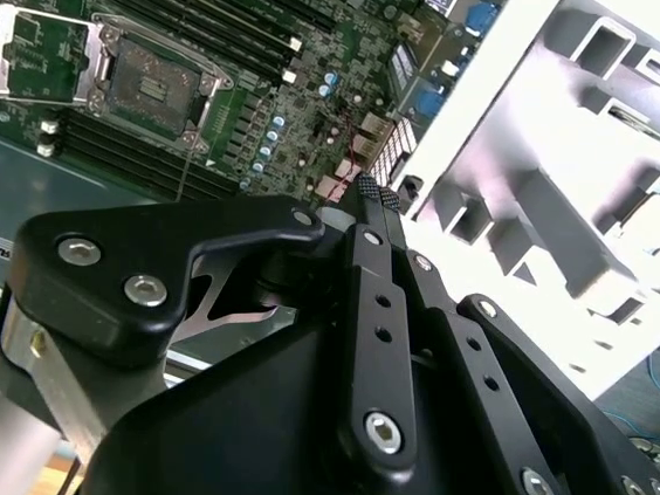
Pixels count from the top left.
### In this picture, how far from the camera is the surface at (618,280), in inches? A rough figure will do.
10 inches

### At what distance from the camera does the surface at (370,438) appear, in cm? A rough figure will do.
6 centimetres

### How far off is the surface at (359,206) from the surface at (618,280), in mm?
195 millimetres

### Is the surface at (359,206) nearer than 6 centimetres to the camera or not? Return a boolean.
false

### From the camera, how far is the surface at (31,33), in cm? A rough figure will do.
32 centimetres

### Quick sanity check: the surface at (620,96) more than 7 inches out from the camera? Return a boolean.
true

